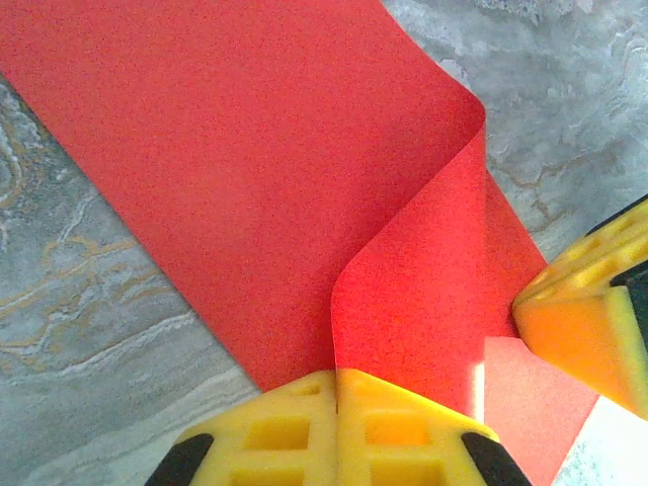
Prompt: What is the distance between the camera and the surface at 469,277?
Response: 4.7 in

Prompt: Estimate depth: the paper at pixel 254,151.
Response: 3.9 in

Prompt: Give me the depth of the surface at 549,313.
Response: 4.3 in

Prompt: whats closer to the camera the surface at 524,165 or the surface at 162,92
Response: the surface at 162,92

Prompt: Determine whether the surface at 552,94 or the surface at 314,286 is closer to the camera.
Response: the surface at 314,286

Prompt: depth from camera for the surface at 278,76
Response: 4.1 in

Prompt: Judging from the image, how far is the surface at 162,92 from the paper at pixel 254,151?
Response: 1.0 in

